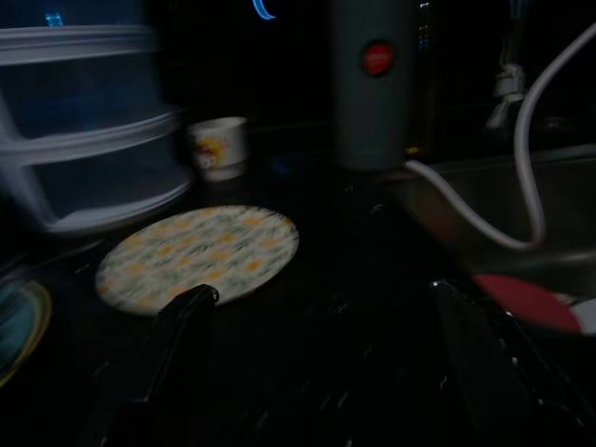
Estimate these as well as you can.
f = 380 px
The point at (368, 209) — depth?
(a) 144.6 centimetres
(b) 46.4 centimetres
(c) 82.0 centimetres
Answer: b
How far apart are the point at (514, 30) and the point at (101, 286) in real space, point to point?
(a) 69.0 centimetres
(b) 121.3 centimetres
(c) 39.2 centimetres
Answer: a
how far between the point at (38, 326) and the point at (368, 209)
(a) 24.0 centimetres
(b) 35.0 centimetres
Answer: b
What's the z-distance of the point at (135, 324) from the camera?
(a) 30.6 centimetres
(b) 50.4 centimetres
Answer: a
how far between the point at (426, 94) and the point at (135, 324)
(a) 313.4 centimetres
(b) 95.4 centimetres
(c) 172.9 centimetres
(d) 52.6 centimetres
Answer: d
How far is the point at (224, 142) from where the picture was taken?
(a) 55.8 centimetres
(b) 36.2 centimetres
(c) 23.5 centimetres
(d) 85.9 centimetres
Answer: a
